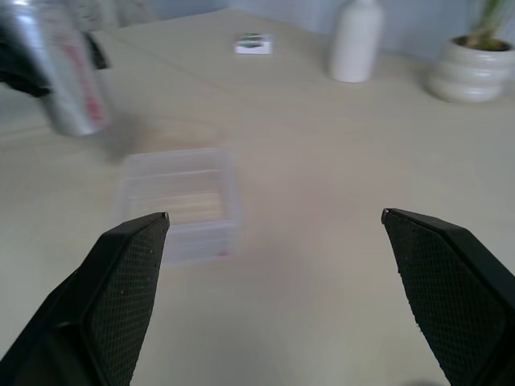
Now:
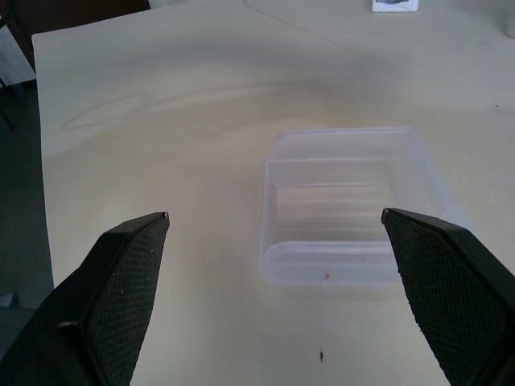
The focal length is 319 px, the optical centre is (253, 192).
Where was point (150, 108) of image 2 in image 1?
[23, 137]
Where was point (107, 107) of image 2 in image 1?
out of view
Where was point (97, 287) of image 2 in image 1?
on the gripper
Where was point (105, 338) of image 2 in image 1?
on the gripper
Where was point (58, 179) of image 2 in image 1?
out of view
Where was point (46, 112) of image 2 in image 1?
out of view
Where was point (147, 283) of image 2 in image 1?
on the gripper
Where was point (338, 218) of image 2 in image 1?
[181, 216]
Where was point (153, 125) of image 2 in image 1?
[25, 152]
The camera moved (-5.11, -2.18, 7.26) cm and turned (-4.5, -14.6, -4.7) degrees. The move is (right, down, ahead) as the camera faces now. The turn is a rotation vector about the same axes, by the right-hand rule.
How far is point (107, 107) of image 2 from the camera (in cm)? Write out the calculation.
In image 1: out of view, so can't triangulate
Depth ≈ 37.7 cm
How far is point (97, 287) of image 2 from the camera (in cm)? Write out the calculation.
In image 1: it moves with the camera, so can't triangulate
Depth ≈ 6.0 cm
